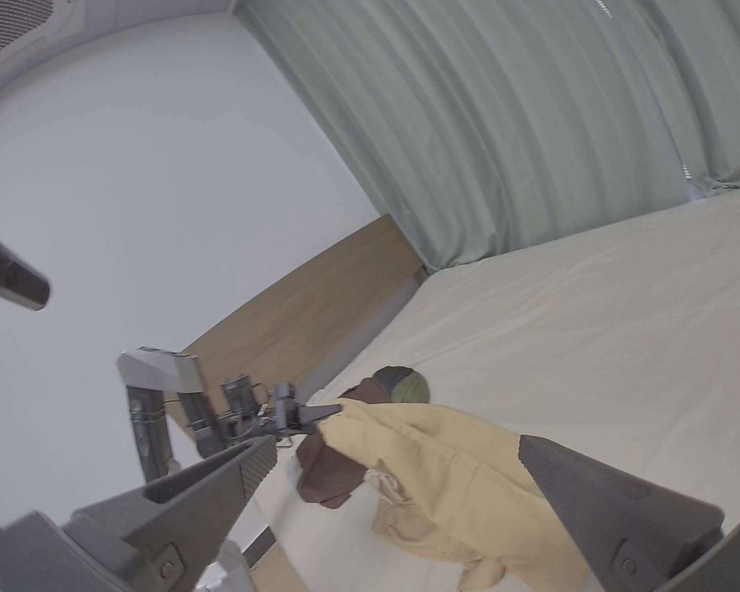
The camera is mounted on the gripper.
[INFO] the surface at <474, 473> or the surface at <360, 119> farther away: The surface at <360, 119>
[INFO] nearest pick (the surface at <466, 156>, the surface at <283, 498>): The surface at <283, 498>
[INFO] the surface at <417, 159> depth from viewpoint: 129.5cm
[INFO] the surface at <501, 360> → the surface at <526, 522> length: 42.0cm
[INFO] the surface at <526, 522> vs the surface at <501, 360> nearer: The surface at <526, 522>
